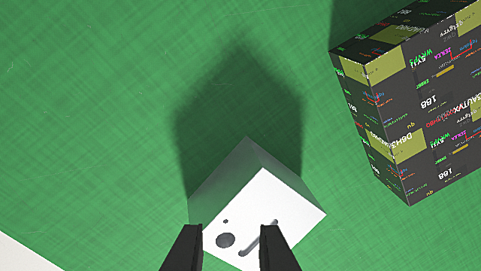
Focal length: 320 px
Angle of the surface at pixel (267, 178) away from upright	90 degrees
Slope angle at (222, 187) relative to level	90 degrees
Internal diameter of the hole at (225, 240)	2.0 cm
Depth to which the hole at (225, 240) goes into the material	1.3 cm
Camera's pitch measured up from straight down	27 degrees
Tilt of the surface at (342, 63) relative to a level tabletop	90 degrees
